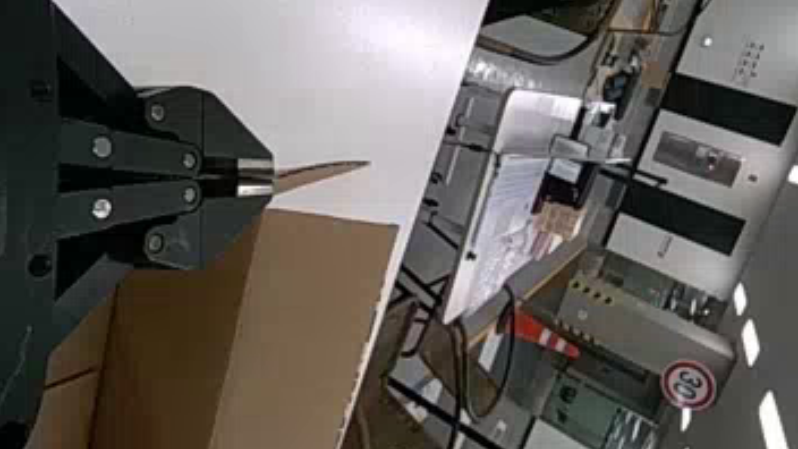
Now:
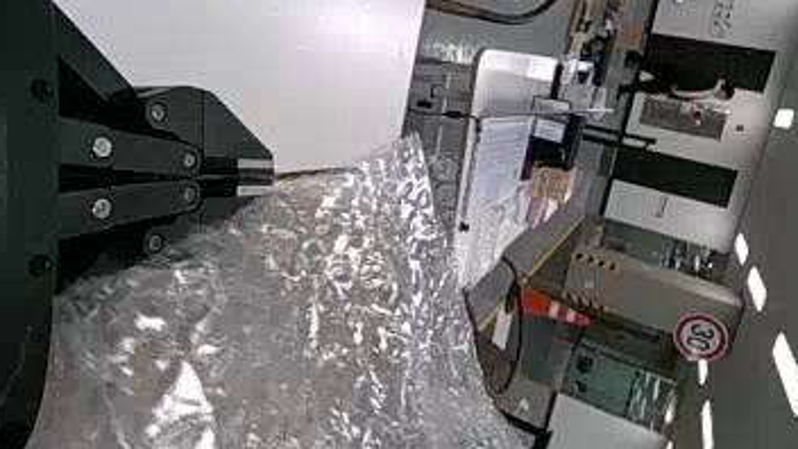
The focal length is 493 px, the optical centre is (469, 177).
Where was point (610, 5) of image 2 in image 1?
[639, 43]
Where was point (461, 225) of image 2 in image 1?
[468, 254]
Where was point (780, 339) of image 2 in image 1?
[769, 399]
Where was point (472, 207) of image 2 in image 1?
[482, 238]
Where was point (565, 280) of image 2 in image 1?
[559, 307]
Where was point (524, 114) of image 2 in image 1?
[543, 152]
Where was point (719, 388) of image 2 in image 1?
[700, 438]
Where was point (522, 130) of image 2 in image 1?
[539, 166]
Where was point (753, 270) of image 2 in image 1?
[749, 323]
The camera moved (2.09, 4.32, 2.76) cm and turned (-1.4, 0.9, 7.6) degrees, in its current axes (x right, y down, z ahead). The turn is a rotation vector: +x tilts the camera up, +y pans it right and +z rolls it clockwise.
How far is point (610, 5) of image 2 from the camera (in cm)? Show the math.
Match in image 1: (639, 43)
Lens distortion: small
Without the rotation = (639, 43) rotated by (1.4, -0.9, -7.6) degrees = (612, 10)
Shift in y = 10 - 5 = 5 px, too small to triangulate
Estimated depth ~ 501.0 cm
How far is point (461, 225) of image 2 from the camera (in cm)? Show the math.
Match in image 1: (468, 254)
Lens distortion: small
Without the rotation = (468, 254) rotated by (1.4, -0.9, -7.6) degrees = (470, 242)
Shift in y = 242 - 225 = 17 px
Pixels from centre = 242 - 177 = 65 px
Depth = (focal length * move down - pixels from centre * move ahead) / shift = (493 * 4.32 - 65 * 2.76) / 17 = (2129.76 - 179.4) / 17 = 1950.36 / 17 = 114.7 cm
